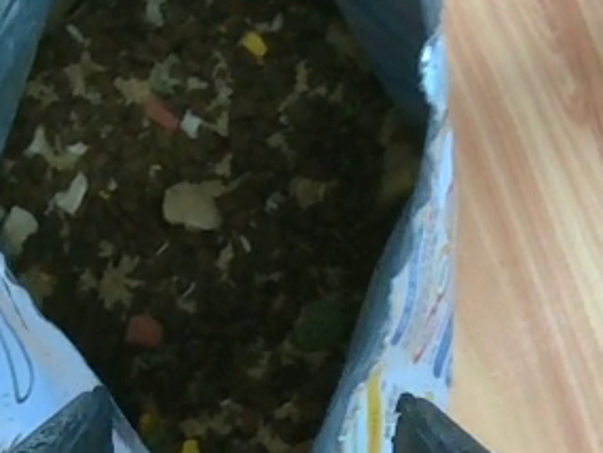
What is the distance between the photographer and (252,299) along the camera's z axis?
293 mm

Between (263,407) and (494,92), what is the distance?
0.23 m

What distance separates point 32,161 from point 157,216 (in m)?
0.05

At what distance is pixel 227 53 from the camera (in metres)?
0.31

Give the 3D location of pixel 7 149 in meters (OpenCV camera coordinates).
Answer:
(-0.104, -0.027, 0.320)

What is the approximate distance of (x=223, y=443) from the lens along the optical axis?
0.28 metres

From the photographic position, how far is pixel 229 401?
28.7cm

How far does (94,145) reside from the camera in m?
0.32

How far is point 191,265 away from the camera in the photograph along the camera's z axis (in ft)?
0.99

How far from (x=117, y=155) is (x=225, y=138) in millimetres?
40

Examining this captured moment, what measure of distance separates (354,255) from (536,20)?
9.00 inches

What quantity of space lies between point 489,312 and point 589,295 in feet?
0.15

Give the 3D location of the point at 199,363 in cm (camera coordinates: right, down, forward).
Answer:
(-3.3, 4.5, 29.6)

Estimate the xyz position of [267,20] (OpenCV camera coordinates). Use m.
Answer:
(-0.012, -0.068, 0.310)

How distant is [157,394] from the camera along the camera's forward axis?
0.983ft

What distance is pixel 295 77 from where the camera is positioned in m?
0.30

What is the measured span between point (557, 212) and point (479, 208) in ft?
0.12

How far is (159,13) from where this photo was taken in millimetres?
320
